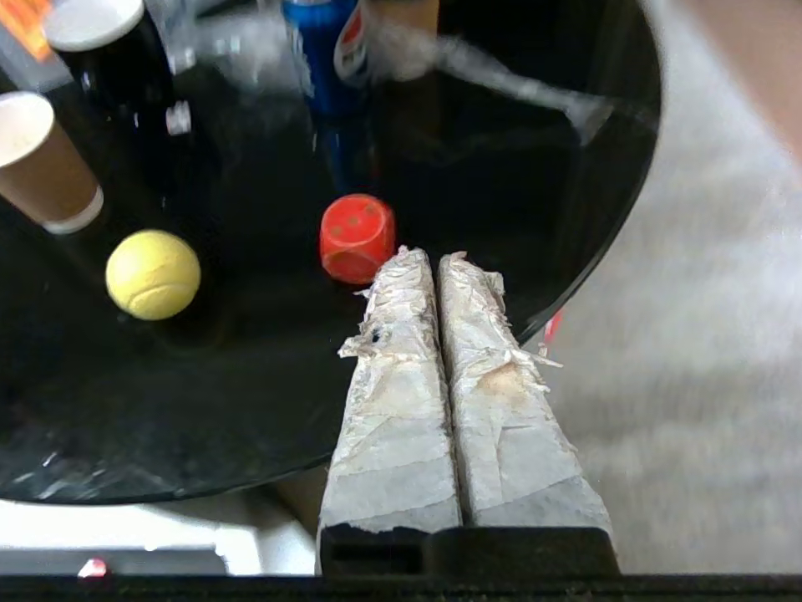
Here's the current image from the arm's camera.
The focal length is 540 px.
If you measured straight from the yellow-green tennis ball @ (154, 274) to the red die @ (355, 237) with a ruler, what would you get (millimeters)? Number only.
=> 144
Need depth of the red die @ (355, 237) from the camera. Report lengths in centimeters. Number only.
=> 37.9
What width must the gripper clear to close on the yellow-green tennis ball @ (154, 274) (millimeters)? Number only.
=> 63
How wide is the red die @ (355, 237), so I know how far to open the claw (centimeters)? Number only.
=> 5.5
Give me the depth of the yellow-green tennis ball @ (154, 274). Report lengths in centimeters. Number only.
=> 37.7
